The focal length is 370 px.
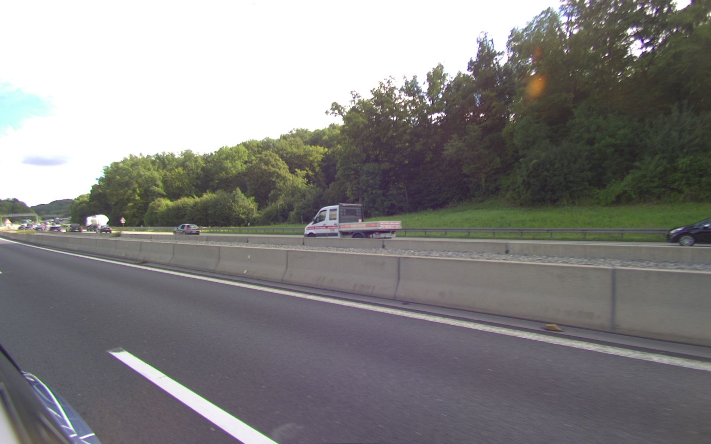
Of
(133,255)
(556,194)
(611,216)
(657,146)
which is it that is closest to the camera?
(133,255)

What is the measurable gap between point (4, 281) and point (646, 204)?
4350cm

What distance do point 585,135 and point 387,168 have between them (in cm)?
2417

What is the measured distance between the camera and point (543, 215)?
34.1 meters

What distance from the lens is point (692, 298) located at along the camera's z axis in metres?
4.54

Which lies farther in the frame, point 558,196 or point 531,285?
point 558,196

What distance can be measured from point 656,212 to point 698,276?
106ft

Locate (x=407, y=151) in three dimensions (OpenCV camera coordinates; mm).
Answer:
(8249, -9632, 52781)

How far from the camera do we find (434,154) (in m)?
54.6

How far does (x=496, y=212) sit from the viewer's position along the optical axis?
39.1 metres

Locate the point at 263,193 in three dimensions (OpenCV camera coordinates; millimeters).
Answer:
(-18458, -5720, 78866)

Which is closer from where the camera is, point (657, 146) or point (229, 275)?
point (229, 275)

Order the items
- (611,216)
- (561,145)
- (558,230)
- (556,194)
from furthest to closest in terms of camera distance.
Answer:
1. (561,145)
2. (556,194)
3. (611,216)
4. (558,230)

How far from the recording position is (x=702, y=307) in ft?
14.6

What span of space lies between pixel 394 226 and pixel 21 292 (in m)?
13.7

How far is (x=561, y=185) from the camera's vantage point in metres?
36.9

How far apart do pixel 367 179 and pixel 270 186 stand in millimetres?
32586

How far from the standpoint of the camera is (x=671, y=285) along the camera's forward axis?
4.68 m

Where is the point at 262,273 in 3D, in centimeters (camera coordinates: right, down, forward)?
(-239, 139, 1012)

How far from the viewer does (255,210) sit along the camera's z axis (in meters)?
69.9

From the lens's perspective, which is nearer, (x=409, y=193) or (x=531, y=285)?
(x=531, y=285)

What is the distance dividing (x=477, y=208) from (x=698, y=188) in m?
20.4

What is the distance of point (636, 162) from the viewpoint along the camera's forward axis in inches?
1409
